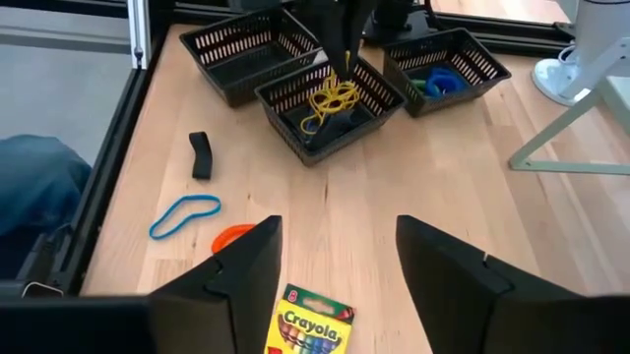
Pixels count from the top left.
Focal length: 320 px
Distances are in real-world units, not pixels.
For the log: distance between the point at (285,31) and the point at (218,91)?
14.4 cm
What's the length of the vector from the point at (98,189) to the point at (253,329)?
34.5 cm
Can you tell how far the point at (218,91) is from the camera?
42.0 cm
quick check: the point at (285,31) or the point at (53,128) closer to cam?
the point at (285,31)
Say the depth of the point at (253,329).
7.3 cm
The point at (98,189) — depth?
34.0 cm
